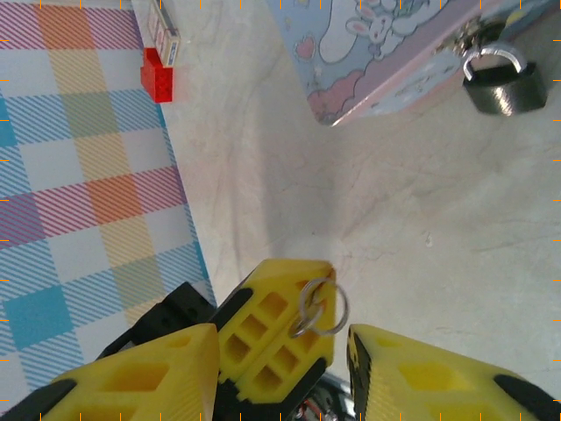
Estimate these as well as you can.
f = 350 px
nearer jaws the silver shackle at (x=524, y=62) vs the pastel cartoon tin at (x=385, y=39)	the pastel cartoon tin
